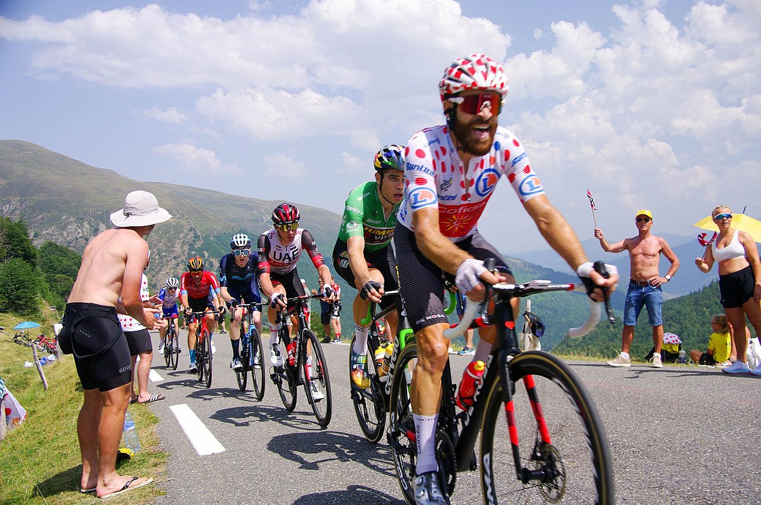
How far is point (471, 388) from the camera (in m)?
2.771
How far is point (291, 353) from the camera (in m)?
6.484
